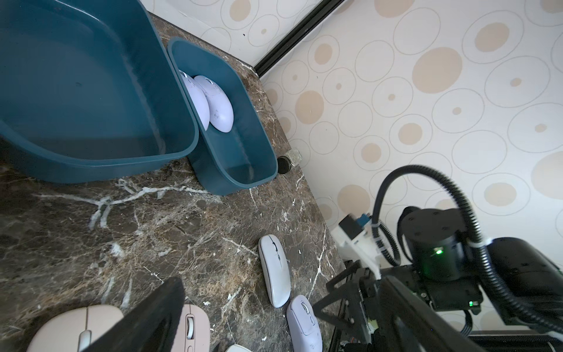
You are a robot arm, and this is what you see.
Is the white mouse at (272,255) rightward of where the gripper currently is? no
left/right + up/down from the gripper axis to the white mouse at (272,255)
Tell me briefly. Shift 1 centimeter left and 18 centimeters down.
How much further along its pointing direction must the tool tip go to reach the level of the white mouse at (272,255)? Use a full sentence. Only counting the approach direction, the white mouse at (272,255) is forward of the fingertip plane by 18 centimeters.
